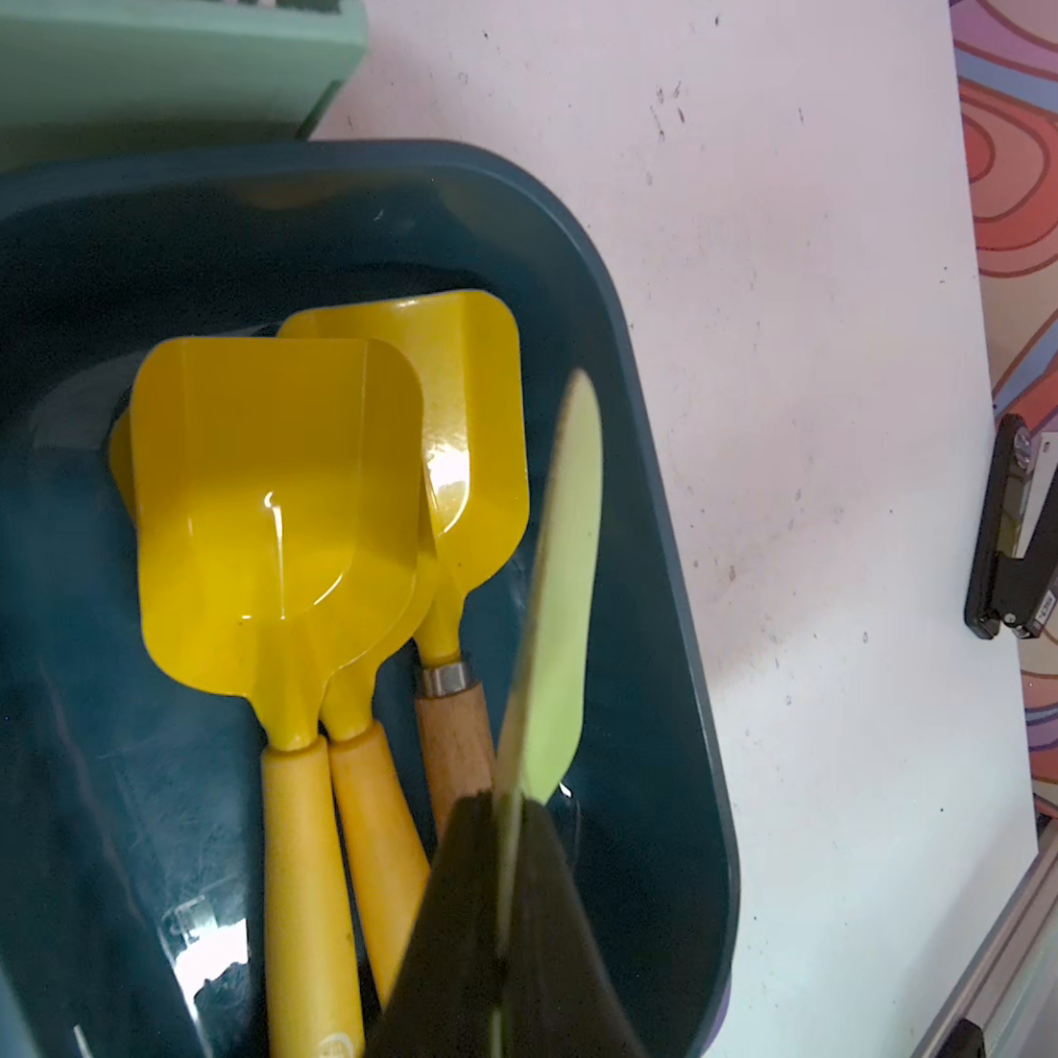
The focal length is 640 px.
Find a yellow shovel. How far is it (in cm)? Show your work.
Pixel: (273, 431)
Opposite edges: (266, 339), (266, 993)
Size in the image = 993 - 339 = 654 px
Actual size ≈ 15.8 cm
Depth = focal length × actual size / size in the image = 640 × 15.8 / 654 = 15.5 cm
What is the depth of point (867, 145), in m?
0.37
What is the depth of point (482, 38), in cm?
22.8
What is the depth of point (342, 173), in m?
0.13
